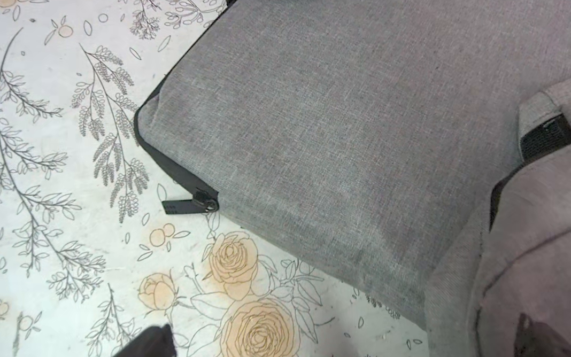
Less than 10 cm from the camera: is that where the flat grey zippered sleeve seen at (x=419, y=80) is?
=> no
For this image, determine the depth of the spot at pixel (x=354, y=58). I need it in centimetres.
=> 21.3 cm
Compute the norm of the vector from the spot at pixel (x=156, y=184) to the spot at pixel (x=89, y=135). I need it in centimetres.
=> 4.7 cm
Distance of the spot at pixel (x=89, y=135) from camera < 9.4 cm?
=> no
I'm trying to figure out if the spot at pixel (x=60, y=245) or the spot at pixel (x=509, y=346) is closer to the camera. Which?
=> the spot at pixel (x=509, y=346)
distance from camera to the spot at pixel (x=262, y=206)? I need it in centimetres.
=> 19.1 cm
